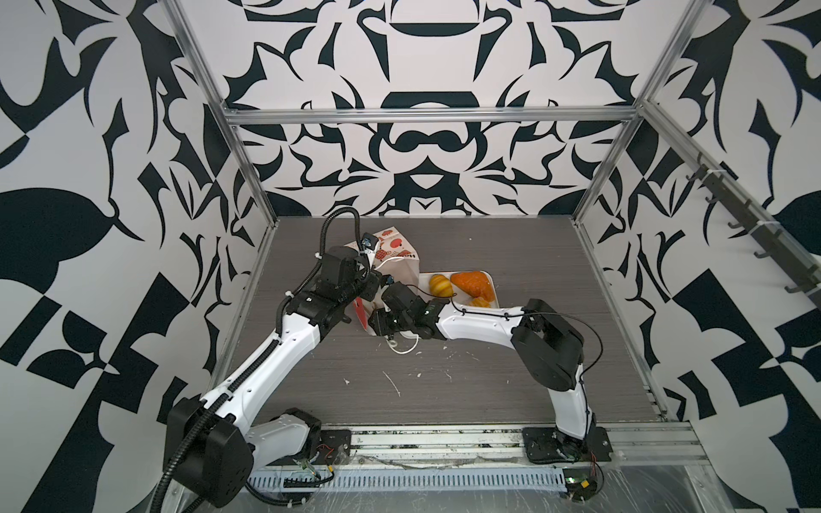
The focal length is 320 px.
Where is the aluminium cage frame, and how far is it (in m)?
(643, 113), 0.902 m
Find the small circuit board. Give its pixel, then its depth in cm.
(578, 481), 71.5 cm
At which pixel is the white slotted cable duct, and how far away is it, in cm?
(524, 480), 71.3 cm
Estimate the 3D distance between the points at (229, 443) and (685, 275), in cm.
94.5
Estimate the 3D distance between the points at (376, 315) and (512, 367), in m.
0.395
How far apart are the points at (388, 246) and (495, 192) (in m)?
0.498
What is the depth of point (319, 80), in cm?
88.9
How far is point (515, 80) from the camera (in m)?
0.890
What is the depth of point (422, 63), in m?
0.862
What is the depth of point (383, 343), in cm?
91.5
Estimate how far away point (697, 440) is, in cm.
76.4
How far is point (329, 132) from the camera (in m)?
1.013
